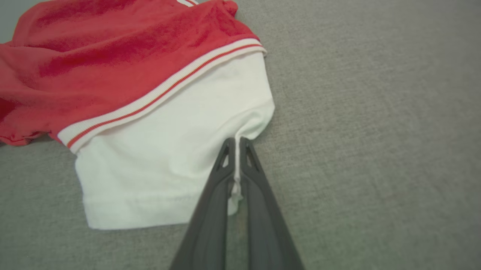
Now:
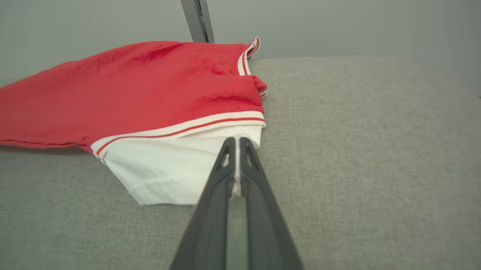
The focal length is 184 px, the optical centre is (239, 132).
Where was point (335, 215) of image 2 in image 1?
[297, 24]
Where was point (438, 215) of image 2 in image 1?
[383, 9]
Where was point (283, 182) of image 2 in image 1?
[251, 18]
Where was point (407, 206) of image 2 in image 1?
[356, 9]
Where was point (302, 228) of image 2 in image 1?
[272, 35]
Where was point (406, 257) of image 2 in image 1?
[361, 32]
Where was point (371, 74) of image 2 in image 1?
out of view
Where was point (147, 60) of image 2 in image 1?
out of view
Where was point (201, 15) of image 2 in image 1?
out of view
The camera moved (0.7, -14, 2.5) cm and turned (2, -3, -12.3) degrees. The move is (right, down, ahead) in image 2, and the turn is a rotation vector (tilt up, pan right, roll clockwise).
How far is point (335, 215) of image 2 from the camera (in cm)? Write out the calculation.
In image 1: (297, 24)
Lens distortion: small
With the camera's turn undone = (297, 24) rotated by (-2, 3, 12.3) degrees = (328, 46)
Parallax in y = 46 − 215 = -169 px
Pixels from centre = 46 − 132 = -86 px
Depth = (focal length × move down − pixels from centre × move ahead) ÷ parallax = (184 × (-14) − (-86) × 2.5) ÷ (-169) = (-2576 − (-215)) ÷ (-169) = -2361 ÷ (-169) = 14.0 cm
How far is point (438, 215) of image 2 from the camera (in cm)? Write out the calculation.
In image 1: (383, 9)
Lens distortion: too large to triangulate
Estimated depth ≈ 13.1 cm
